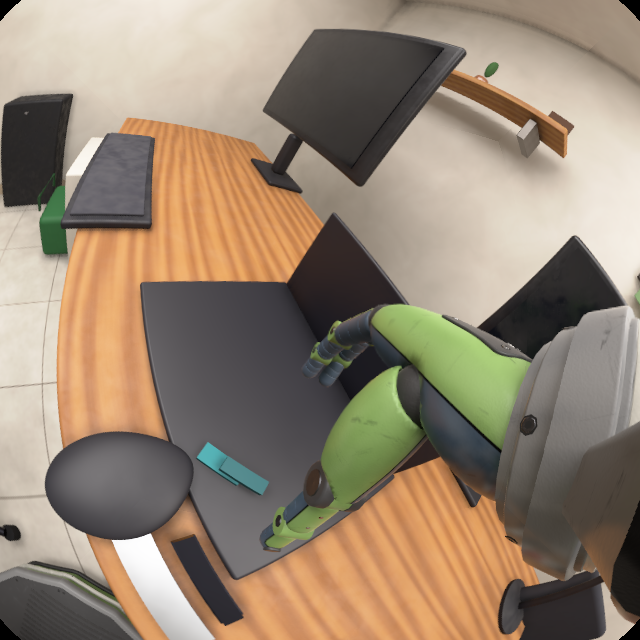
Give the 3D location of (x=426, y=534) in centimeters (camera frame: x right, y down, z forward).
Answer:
(20.1, 40.5, 35.4)

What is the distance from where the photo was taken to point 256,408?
36.3 cm

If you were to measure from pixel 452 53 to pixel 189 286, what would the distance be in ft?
3.08

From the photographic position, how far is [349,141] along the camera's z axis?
0.72 metres

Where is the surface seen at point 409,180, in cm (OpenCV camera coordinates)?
(53.6, -83.5, 136.7)

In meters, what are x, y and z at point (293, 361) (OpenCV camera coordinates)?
(-0.046, 0.073, 0.457)

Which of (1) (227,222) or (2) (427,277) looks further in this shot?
(2) (427,277)

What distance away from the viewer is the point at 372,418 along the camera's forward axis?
0.08 meters

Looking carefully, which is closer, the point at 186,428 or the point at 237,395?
the point at 186,428

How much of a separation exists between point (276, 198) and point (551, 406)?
40.45 inches

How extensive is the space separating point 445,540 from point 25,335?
1.65 m

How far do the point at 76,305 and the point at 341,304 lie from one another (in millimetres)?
459

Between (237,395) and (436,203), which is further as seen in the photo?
(436,203)

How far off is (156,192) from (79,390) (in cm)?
57.3

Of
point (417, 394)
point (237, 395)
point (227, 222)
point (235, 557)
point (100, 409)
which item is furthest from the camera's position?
point (227, 222)

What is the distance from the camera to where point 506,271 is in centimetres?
103.5

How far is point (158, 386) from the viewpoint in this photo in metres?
0.30

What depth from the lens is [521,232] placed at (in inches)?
37.44

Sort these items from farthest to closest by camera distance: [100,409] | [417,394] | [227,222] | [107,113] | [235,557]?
[107,113] → [227,222] → [100,409] → [235,557] → [417,394]

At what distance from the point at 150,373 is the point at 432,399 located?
37.5cm

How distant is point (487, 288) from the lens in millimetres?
1118

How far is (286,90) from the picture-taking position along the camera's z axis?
0.95 meters

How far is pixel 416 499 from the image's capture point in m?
0.40
